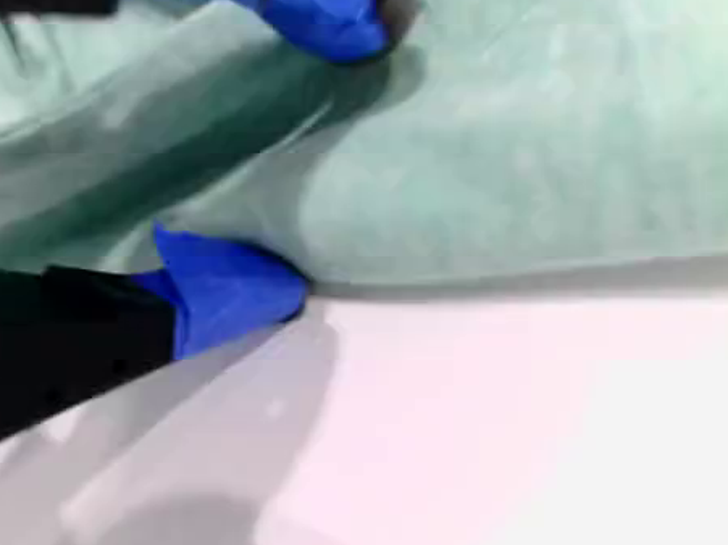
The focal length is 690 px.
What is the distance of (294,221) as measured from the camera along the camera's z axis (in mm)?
130

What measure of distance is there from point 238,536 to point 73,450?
0.158ft

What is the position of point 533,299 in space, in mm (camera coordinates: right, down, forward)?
(31, 6, 128)

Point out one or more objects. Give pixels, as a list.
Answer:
- shirt (583, 133)

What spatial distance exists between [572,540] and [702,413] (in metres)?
0.03

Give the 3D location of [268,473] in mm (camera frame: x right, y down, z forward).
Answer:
(-18, 43, 133)

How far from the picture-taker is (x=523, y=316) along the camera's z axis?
0.418 ft

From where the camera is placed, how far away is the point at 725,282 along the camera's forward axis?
4.60 inches

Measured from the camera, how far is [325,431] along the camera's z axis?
132 millimetres

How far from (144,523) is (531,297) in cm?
9.1

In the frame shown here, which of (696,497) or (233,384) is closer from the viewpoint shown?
(696,497)

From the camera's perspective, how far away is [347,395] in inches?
5.28

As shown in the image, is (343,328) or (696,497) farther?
(343,328)

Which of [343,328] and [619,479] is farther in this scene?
[343,328]

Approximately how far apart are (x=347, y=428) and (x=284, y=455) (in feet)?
0.05

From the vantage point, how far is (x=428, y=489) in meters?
0.12

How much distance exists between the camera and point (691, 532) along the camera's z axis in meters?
0.10

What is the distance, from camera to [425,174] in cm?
12.0
